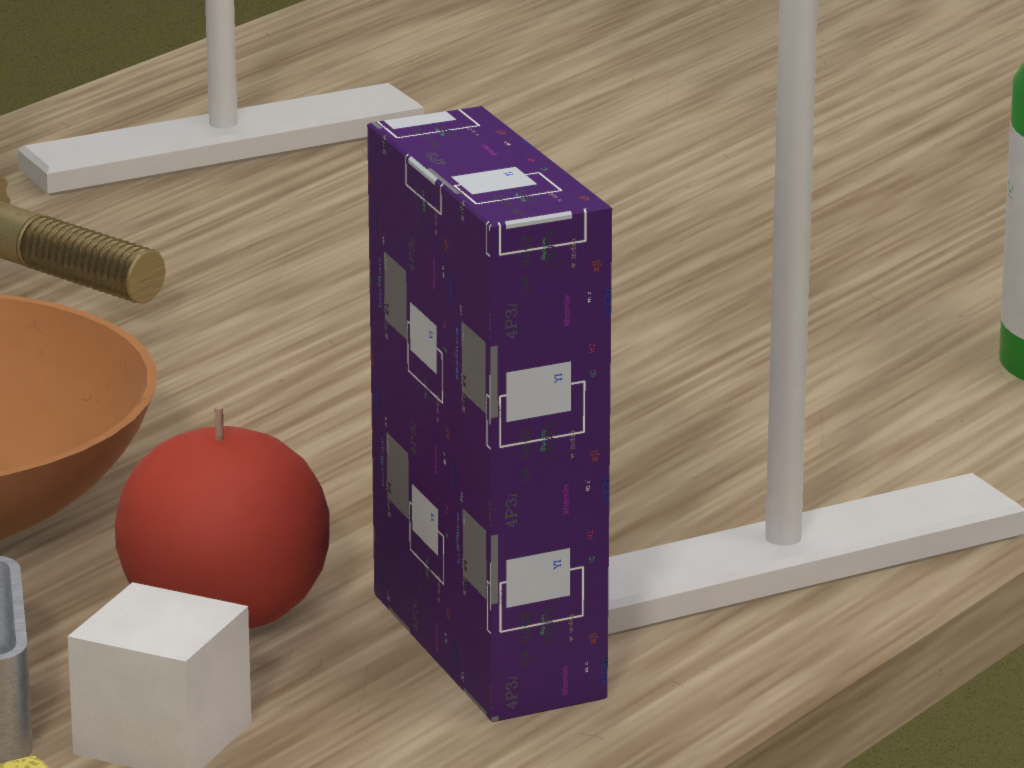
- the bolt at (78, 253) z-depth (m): 1.46
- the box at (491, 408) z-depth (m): 1.16
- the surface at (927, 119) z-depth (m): 1.67
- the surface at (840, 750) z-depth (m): 1.23
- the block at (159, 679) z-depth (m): 1.16
